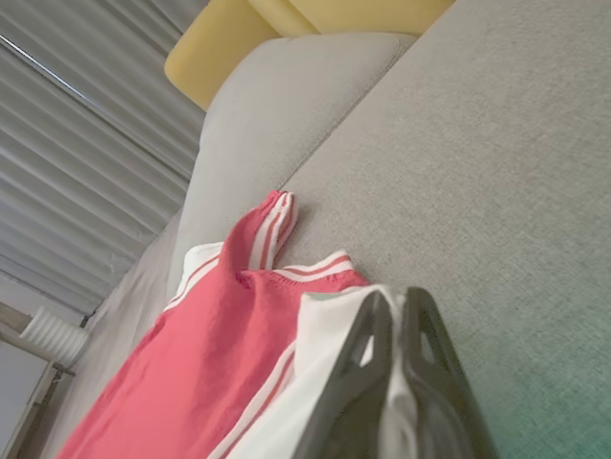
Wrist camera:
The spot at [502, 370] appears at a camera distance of 14.5 centimeters.
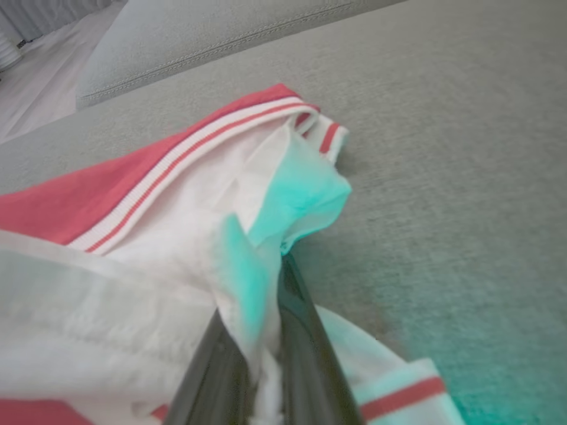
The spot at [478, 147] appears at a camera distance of 11.6 centimeters.
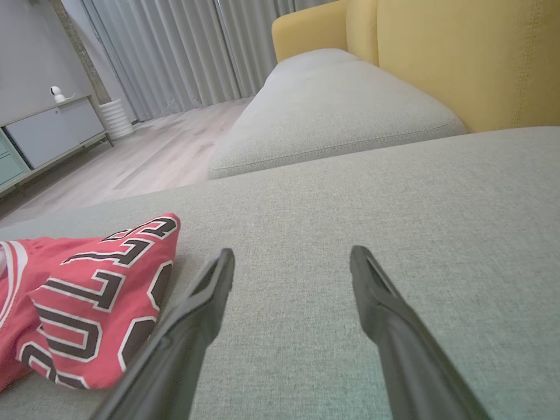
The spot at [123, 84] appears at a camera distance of 366.9 centimeters.
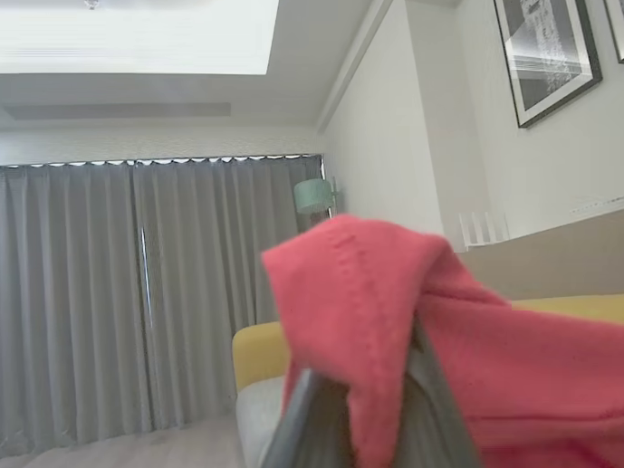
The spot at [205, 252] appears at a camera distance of 365.1 centimeters.
